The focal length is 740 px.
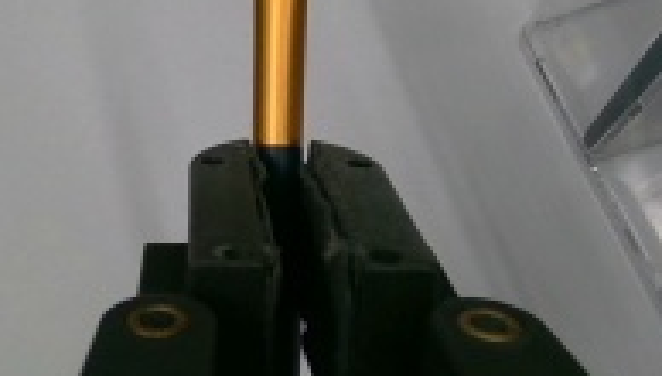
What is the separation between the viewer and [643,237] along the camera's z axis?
0.633 feet

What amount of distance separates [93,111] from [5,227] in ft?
0.132

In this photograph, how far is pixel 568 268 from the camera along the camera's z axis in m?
0.194

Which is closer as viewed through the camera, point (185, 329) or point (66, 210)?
point (185, 329)

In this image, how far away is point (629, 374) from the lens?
0.186m

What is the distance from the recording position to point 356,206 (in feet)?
0.280

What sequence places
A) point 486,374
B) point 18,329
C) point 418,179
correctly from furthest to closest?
point 418,179 → point 18,329 → point 486,374

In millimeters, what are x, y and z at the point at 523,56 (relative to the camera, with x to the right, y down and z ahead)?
(52, -36, 213)

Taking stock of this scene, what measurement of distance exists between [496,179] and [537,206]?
12 millimetres

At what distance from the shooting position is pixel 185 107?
0.665 ft

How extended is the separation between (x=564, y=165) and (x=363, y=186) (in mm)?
126

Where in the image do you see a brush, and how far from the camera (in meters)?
[274,29], 0.090 meters

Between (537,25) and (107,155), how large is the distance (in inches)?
4.85

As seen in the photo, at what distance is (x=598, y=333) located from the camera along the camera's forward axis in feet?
0.619

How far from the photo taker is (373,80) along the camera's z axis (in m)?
0.208

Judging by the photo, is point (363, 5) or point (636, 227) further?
point (363, 5)

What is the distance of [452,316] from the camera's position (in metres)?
0.072

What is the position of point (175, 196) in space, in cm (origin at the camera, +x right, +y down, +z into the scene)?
(-4.2, 0.2, 19.4)
